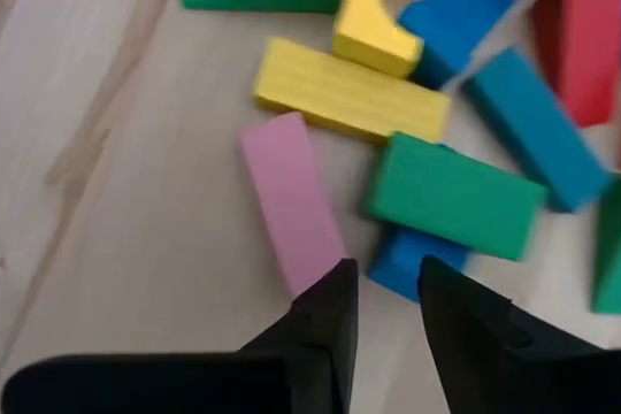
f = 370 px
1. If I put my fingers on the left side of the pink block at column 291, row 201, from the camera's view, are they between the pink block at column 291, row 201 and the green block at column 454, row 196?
No
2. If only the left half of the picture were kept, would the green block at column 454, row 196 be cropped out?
Yes
